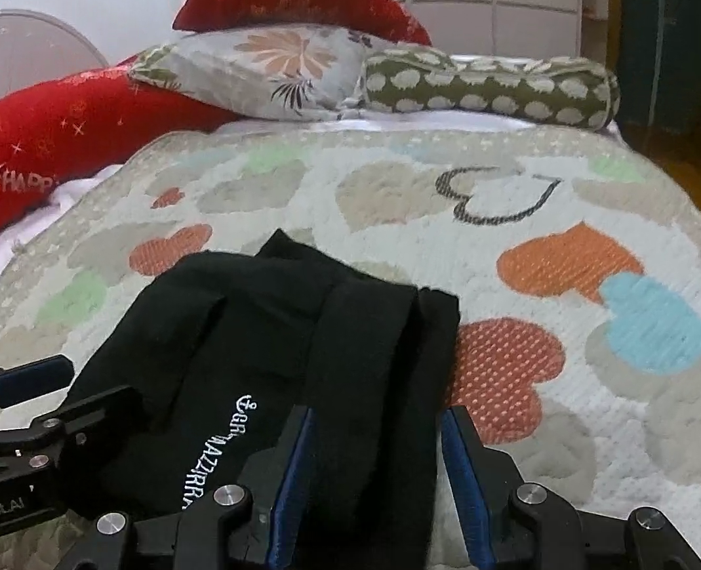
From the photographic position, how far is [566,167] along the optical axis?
0.400 m

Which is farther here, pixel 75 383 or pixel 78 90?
pixel 78 90

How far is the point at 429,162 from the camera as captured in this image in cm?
43.5

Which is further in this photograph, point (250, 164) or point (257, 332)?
point (250, 164)

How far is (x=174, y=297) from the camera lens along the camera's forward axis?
0.701 feet

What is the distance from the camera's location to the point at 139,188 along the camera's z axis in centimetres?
50.3

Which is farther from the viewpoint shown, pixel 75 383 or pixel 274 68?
pixel 274 68

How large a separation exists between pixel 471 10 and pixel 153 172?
1.781 metres

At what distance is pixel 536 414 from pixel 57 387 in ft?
0.858

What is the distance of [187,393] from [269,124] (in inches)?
23.09

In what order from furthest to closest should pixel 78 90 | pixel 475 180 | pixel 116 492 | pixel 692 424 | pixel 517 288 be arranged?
pixel 78 90, pixel 475 180, pixel 517 288, pixel 692 424, pixel 116 492

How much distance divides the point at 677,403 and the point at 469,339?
0.135 metres

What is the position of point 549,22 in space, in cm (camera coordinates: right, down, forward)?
(92.5, -129.3, 148.2)

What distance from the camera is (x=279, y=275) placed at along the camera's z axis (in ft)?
0.662

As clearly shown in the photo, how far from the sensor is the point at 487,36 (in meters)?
1.635

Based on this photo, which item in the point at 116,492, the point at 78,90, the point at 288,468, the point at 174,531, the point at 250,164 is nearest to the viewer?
the point at 174,531

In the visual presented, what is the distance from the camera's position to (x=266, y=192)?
0.425m

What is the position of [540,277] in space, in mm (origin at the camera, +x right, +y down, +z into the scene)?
(132, -7, 261)

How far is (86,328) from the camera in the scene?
28.9 centimetres

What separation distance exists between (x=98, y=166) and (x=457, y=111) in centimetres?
63.1

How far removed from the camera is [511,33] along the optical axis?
1585 millimetres

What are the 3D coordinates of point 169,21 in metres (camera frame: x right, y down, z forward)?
(-1.025, -1.487, 1.752)

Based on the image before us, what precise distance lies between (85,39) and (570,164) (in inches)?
76.73
